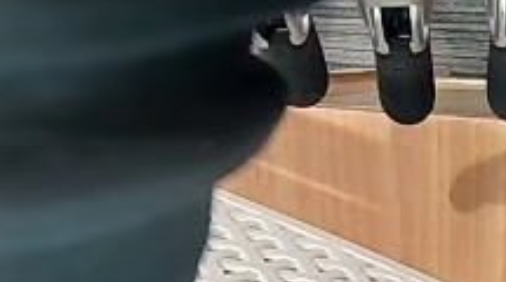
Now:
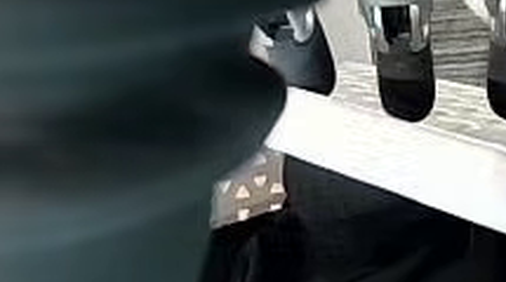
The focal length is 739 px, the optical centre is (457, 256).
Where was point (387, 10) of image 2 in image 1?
on the gripper
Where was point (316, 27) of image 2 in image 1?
on the gripper
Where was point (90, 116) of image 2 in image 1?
on the gripper
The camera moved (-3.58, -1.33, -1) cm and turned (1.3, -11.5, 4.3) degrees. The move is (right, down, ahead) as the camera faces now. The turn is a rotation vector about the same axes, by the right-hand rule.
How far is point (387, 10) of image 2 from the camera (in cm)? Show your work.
Match in image 1: it moves with the camera, so can't triangulate
Estimated depth ≈ 15.5 cm
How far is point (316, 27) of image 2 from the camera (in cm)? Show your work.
Match in image 1: it moves with the camera, so can't triangulate
Estimated depth ≈ 14.3 cm
